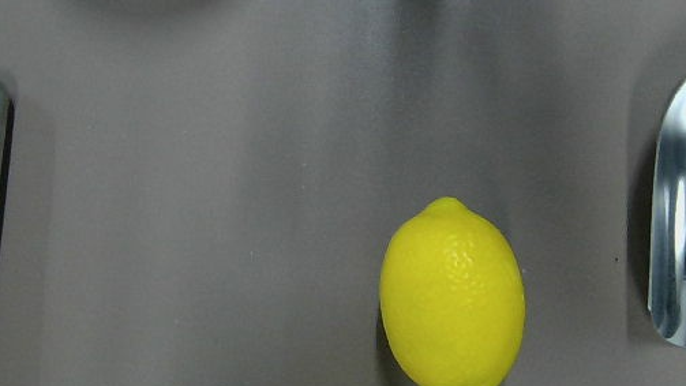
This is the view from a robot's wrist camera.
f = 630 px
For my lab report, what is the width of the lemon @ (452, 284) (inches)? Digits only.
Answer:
3
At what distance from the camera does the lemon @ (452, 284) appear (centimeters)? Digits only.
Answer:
26
